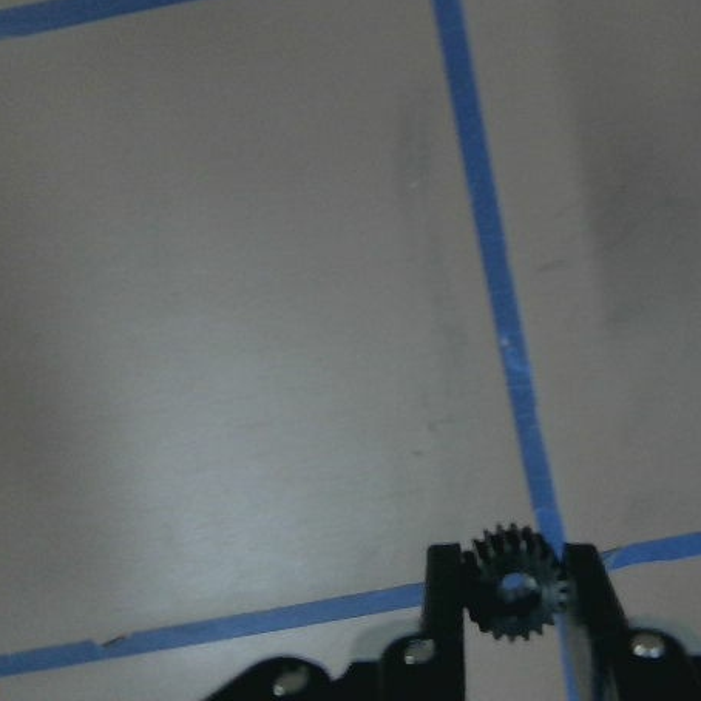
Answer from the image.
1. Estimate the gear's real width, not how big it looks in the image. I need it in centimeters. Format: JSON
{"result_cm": 1.9}
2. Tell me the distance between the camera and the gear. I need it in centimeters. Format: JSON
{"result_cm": 14.0}
